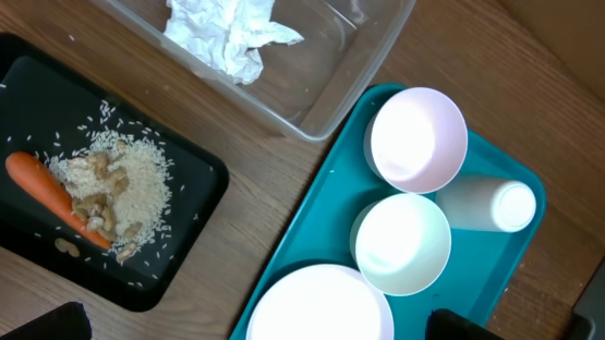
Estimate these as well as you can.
Q: How far should the jaws open to grab the small white cup @ (401, 230) in millimeters? Tell me briefly.
A: Somewhere near 115 mm.
Q: The small white cup @ (401, 230) and the teal tray @ (467, 290): distance in millimeters? Answer in a sentence.
A: My estimate is 143 mm.
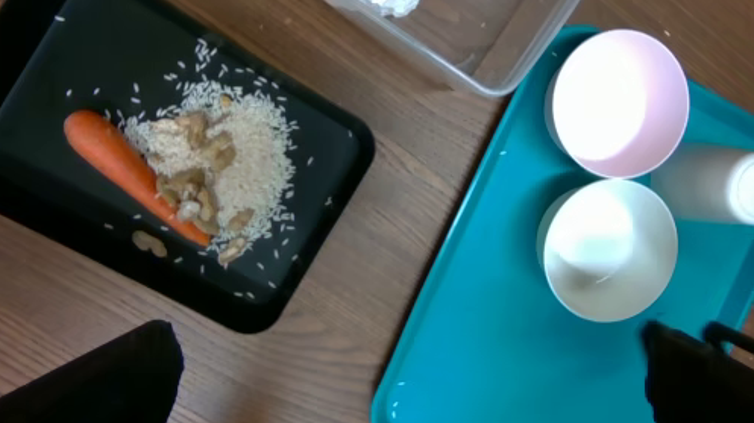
Q: The small white cup @ (607, 231) and the teal tray @ (510, 372): distance in millimeters? Answer in a sentence.
A: My estimate is 156 mm.
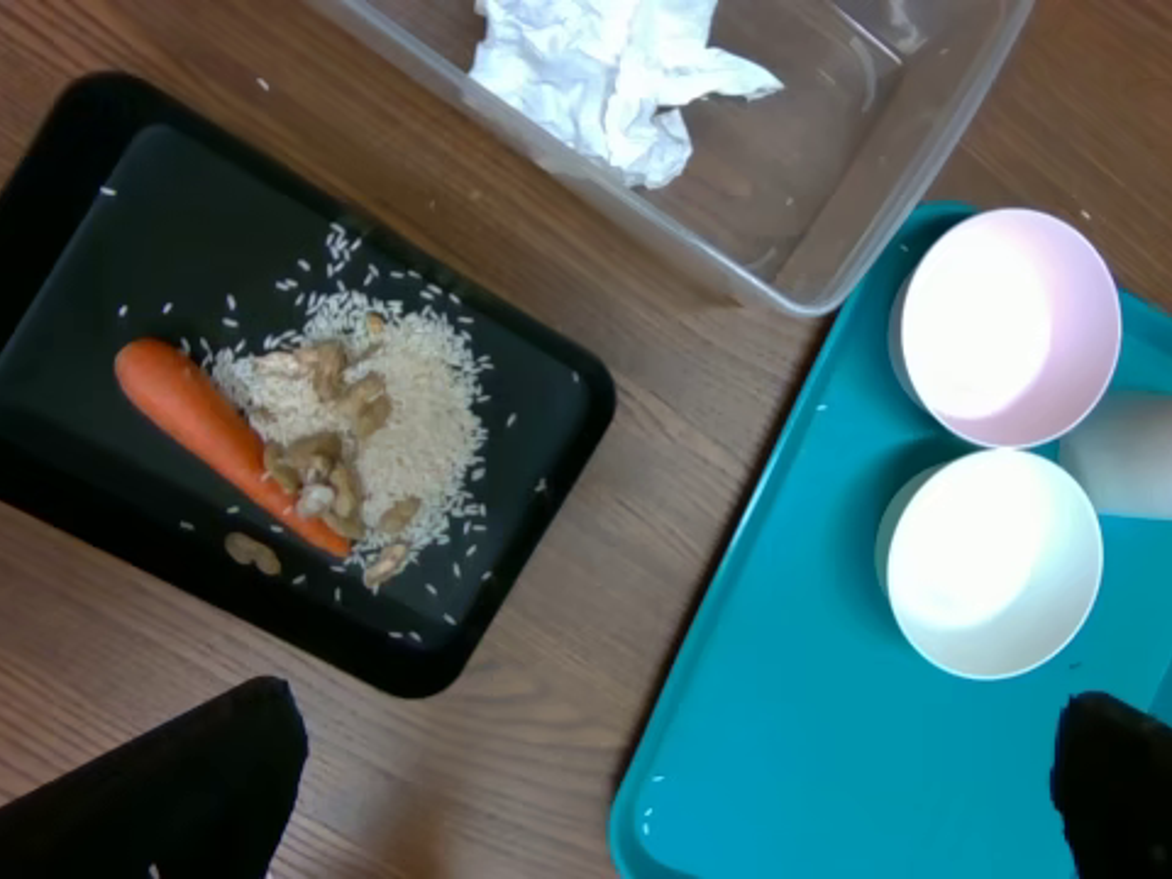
Q: The teal tray @ (833, 760) and the small white cup @ (990, 533): distance in millimeters? Answer in a sentence.
A: My estimate is 156 mm.
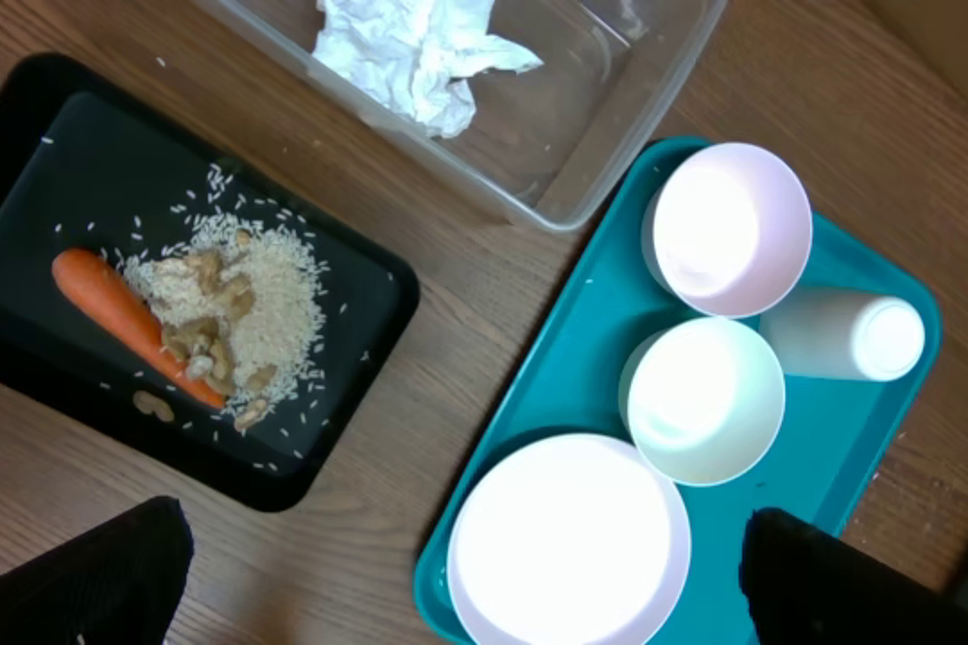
Q: The black tray @ (77, 160) and the small white cup @ (703, 377): distance in millimeters? Answer in a sentence.
A: My estimate is 457 mm.
